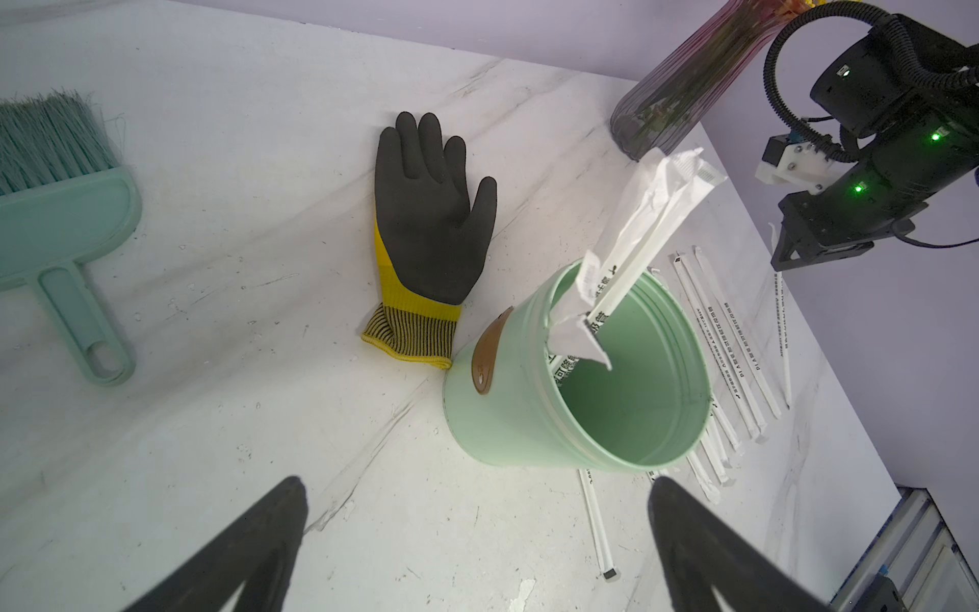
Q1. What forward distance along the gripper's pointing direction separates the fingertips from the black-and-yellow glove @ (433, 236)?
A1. about 0.243 m

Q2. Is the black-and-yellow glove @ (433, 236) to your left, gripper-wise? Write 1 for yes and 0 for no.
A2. 1

